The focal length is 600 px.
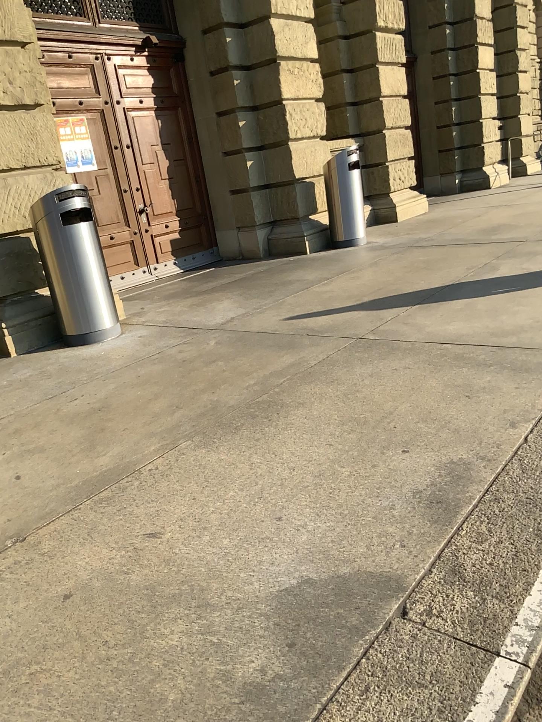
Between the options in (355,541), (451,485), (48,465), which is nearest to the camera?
(355,541)

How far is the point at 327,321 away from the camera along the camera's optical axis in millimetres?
4398

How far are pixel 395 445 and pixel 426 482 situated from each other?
31 centimetres

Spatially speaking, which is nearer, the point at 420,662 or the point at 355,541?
the point at 420,662

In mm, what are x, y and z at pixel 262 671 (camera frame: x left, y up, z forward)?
(18, -786, 1476)

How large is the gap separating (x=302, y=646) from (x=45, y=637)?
75 centimetres

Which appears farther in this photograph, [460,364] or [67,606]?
[460,364]

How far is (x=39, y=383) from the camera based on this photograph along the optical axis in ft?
13.0

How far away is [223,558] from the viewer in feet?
6.34

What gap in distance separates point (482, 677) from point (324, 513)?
81cm

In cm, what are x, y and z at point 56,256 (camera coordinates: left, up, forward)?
(173, 78, 486)

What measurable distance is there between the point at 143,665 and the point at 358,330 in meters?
2.89

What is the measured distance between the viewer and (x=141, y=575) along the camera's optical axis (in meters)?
1.92

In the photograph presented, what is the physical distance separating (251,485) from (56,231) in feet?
10.9

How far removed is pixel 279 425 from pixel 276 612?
1.23m

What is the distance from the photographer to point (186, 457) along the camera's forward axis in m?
2.67

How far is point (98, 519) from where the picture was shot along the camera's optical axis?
2.30m

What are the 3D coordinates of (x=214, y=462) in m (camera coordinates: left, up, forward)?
(0.24, -0.47, 2.58)

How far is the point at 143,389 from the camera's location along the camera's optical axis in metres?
3.59

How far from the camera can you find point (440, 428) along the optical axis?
8.40ft

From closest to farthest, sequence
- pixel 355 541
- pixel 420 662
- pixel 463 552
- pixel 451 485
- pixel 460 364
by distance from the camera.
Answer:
pixel 420 662 < pixel 463 552 < pixel 355 541 < pixel 451 485 < pixel 460 364

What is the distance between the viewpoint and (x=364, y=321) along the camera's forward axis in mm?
4277

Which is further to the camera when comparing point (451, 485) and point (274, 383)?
point (274, 383)
